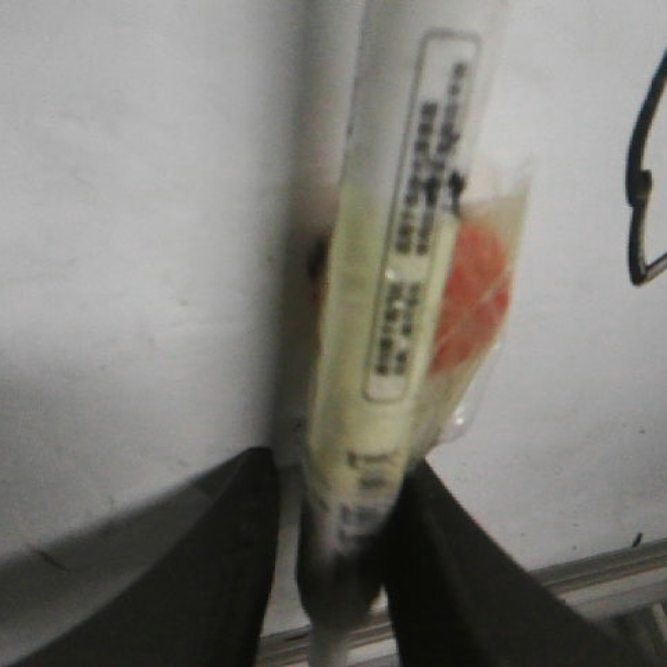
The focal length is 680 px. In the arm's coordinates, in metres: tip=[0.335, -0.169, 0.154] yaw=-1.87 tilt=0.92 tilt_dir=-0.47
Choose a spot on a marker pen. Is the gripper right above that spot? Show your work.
Marker pen: at (403, 305)
Where the gripper would land: (330, 500)
Error right in the picture ≈ -0.003 m
Error up in the picture ≈ 0.012 m
Picture right, in the arm's axes = (cos(yaw), sin(yaw)) = (cos(-1.87), sin(-1.87)) = (-0.295, -0.956)
Picture up, in the arm's axes = (-sin(yaw), cos(yaw)) = (0.956, -0.295)
Move = error right × picture right + error up × picture up = -0.003 × (-0.295, -0.956) + 0.012 × (0.956, -0.295) = (0.012, -0.001) m
New position = tip + move = (0.335, -0.169) + (0.012, -0.001) = (0.347, -0.170) m
Length of the move = √(0.012² + (-0.001)²) = 0.012 m
Lined up (within 0.02 m)? 0.012 < 0.02, so yes
